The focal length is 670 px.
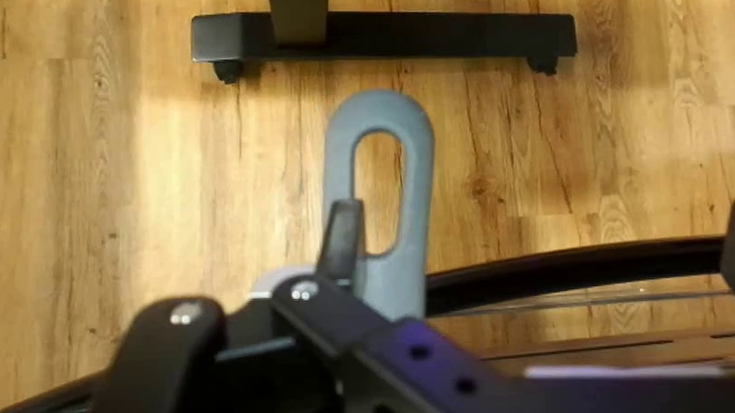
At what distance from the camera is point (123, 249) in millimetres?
1140

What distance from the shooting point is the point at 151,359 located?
101 millimetres

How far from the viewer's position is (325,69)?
119.9 centimetres

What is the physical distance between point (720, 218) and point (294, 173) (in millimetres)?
808

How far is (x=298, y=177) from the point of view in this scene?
117.5 centimetres

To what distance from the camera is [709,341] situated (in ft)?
1.273

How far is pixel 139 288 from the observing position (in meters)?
1.135

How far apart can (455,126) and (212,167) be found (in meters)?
0.432

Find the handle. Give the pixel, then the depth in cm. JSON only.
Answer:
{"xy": [416, 206], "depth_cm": 17.6}

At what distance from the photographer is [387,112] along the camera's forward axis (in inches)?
6.99

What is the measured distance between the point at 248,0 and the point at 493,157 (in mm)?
524

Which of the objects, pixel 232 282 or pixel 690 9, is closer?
pixel 232 282

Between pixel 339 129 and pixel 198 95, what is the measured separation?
3.449 ft

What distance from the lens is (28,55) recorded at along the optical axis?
1160mm

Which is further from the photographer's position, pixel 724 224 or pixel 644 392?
pixel 724 224

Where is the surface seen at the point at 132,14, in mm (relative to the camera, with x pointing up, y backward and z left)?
(336, -1181, 405)

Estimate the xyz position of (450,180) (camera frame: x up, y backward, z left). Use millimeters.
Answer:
(48, -1196, -150)
